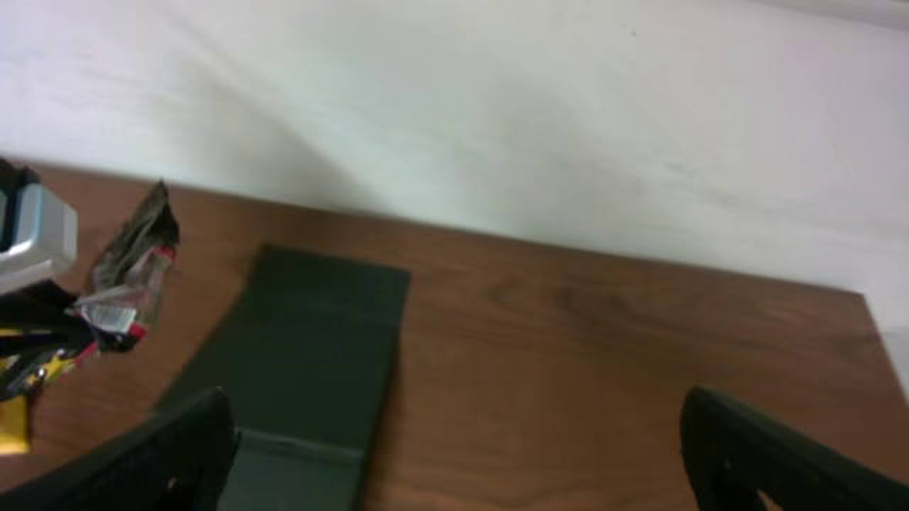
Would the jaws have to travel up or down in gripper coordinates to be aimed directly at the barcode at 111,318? down
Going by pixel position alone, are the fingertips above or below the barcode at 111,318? below
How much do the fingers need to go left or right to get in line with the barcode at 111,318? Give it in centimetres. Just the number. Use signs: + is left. 21.1
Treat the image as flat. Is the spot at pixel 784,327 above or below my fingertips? above
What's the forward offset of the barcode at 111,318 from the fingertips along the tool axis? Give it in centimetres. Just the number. 16.7
